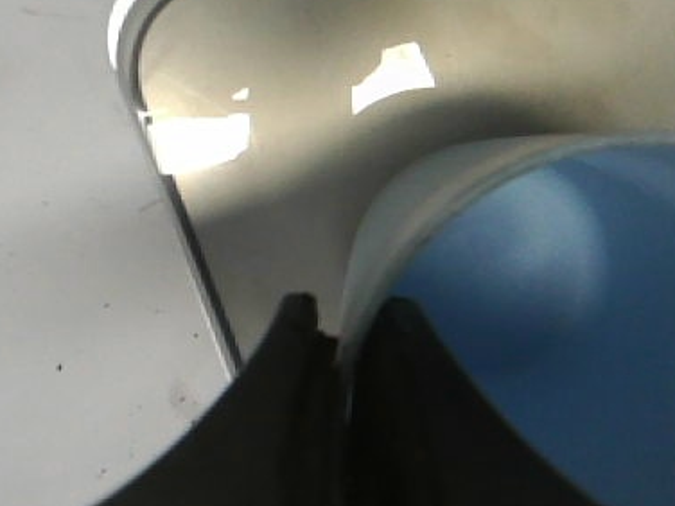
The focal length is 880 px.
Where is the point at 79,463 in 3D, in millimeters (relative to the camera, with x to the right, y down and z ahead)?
(-65, 53, 234)

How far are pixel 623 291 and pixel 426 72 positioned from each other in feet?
0.204

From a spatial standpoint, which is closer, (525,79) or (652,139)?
(652,139)

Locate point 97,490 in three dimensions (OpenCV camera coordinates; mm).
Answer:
(-61, 60, 235)

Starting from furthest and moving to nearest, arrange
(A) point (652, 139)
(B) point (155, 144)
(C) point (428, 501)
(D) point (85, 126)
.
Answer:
(D) point (85, 126)
(B) point (155, 144)
(A) point (652, 139)
(C) point (428, 501)

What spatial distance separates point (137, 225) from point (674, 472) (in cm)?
13.4

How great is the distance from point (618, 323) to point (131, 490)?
134mm

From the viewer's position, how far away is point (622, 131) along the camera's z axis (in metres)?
0.186

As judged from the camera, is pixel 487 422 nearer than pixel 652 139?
Yes

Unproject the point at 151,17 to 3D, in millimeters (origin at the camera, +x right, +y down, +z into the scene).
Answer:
(-38, -48, 177)

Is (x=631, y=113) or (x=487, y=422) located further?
(x=631, y=113)

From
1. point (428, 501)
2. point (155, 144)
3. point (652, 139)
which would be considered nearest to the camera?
point (428, 501)

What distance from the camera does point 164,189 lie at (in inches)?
7.29

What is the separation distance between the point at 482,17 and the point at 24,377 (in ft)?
0.472

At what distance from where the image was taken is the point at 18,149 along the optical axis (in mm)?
218

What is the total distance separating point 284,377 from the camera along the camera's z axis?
0.099m

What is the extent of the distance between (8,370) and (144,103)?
0.288 ft

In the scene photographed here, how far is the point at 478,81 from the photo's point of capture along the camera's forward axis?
0.182 m

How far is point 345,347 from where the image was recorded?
4.66 inches

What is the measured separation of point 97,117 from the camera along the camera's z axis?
217mm

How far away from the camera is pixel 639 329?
18.2cm

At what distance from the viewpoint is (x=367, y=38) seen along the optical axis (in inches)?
7.05

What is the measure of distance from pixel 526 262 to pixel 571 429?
37 mm
